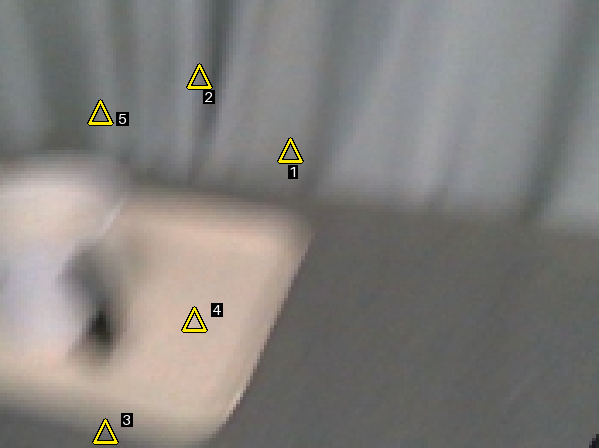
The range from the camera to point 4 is 41 cm.
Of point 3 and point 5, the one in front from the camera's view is point 3.
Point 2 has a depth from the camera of 58 cm.
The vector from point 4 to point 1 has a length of 23 cm.
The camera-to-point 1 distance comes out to 60 cm.
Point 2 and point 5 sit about 10 cm from each other.
